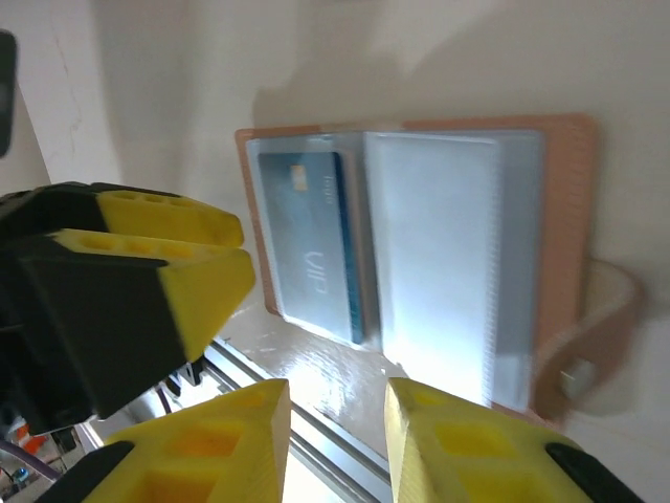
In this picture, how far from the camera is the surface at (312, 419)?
26.0 centimetres.
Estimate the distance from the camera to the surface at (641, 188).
10.2 centimetres.
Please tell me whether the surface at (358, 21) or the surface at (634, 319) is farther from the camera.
The surface at (358, 21).
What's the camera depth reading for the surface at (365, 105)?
15.2 centimetres.
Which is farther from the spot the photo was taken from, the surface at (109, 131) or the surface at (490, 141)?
The surface at (109, 131).
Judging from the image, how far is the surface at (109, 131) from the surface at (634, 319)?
38.0 centimetres.
